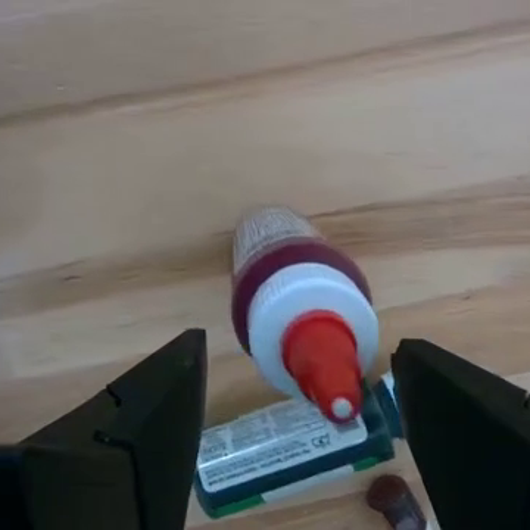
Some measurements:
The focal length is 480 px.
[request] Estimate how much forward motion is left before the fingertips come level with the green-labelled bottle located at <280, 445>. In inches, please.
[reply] 1.8 inches
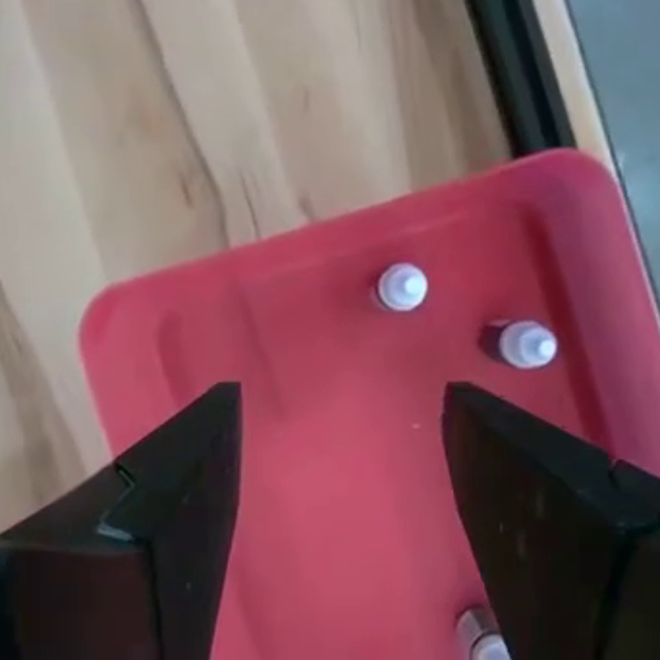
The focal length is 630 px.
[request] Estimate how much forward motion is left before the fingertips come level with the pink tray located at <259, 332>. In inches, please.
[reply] 6.2 inches
